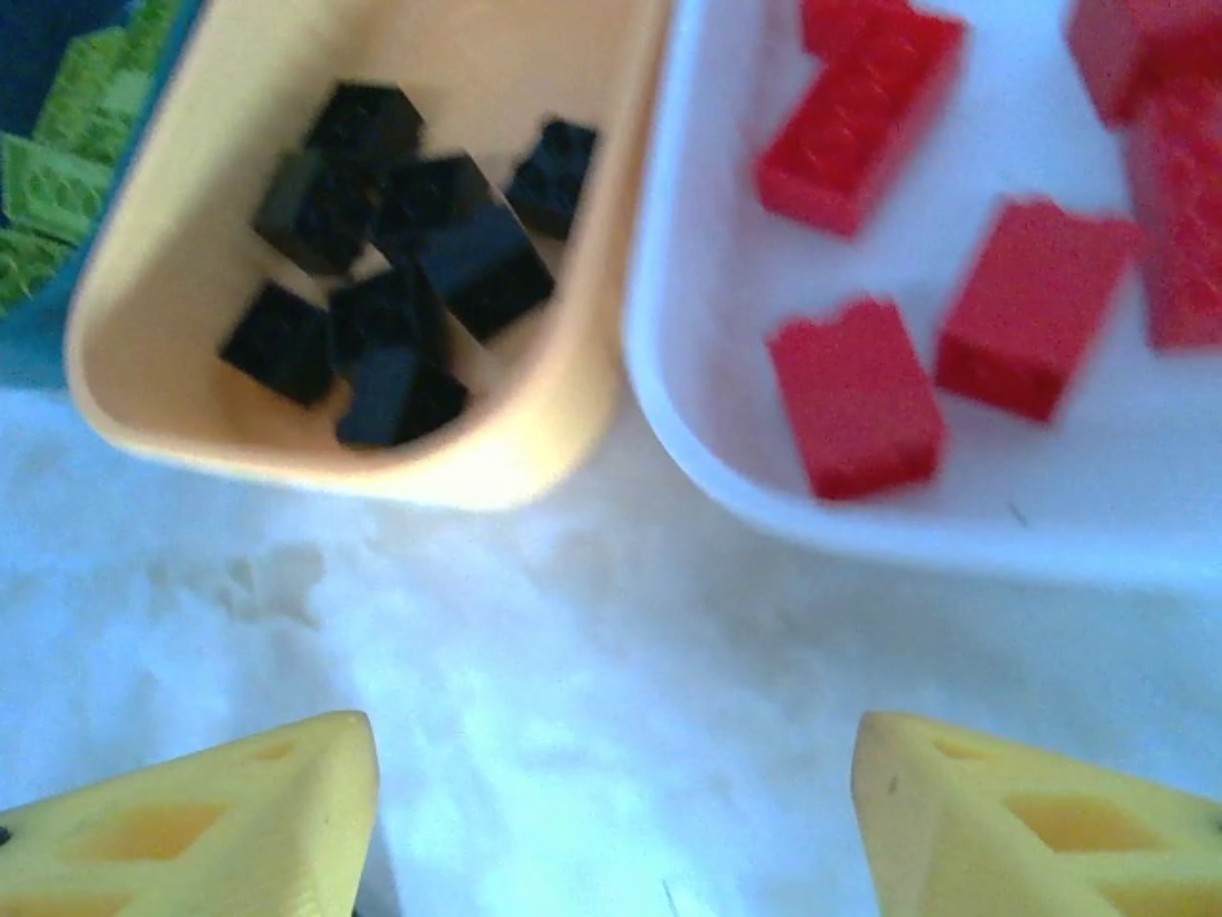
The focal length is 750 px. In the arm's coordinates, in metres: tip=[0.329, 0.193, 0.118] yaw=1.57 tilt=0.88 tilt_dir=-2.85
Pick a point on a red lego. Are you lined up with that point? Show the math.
Red lego: pixel (867, 425)
Spot straight below the gripper: (751, 755)
Offset right in the image ~ 0.037 m
Offset up in the image ~ 0.070 m
Image right, in the arm's axes = (cos(yaw), sin(yaw)) = (cos(1.57), sin(1.57)) = (0.001, 1.000)
Image up, in the arm's axes = (-sin(yaw), cos(yaw)) = (-1.000, 0.001)
Move = offset right * image right + offset up * image up = 0.037 * (0.001, 1.000) + 0.070 * (-1.000, 0.001) = (-0.070, 0.037) m
New position = tip + move = (0.329, 0.193) + (-0.070, 0.037) = (0.259, 0.230) m
Distance to move = sqrt((-0.070)**2 + 0.037**2) = 0.079 m
Lined up (within 0.02 m)? 0.079 >= 0.02, so no
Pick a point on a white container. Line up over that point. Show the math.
White container: pixel (1110, 495)
Spot straight below the gripper: (751, 755)
Offset right in the image ~ 0.090 m
Offset up in the image ~ 0.057 m
Image right, in the arm's axes = (cos(yaw), sin(yaw)) = (cos(1.57), sin(1.57)) = (0.001, 1.000)
Image up, in the arm's axes = (-sin(yaw), cos(yaw)) = (-1.000, 0.001)
Move = offset right * image right + offset up * image up = 0.090 * (0.001, 1.000) + 0.057 * (-1.000, 0.001) = (-0.057, 0.090) m
New position = tip + move = (0.329, 0.193) + (-0.057, 0.090) = (0.272, 0.283) m
Distance to move = sqrt((-0.057)**2 + 0.090**2) = 0.107 m
Lined up before the move (within 0.02 m)? 0.107 >= 0.02, so no
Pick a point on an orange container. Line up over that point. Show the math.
Orange container: pixel (485, 67)
Spot straight below the gripper: (751, 755)
Offset right in the image ~ -0.081 m
Offset up in the image ~ 0.248 m
Image right, in the arm's axes = (cos(yaw), sin(yaw)) = (cos(1.57), sin(1.57)) = (0.001, 1.000)
Image up, in the arm's axes = (-sin(yaw), cos(yaw)) = (-1.000, 0.001)
Move = offset right * image right + offset up * image up = -0.081 * (0.001, 1.000) + 0.248 * (-1.000, 0.001) = (-0.248, -0.081) m
New position = tip + move = (0.329, 0.193) + (-0.248, -0.081) = (0.081, 0.112) m
Distance to move = sqrt((-0.248)**2 + (-0.081)**2) = 0.261 m
Lined up before the move (within 0.02 m)? 0.261 >= 0.02, so no
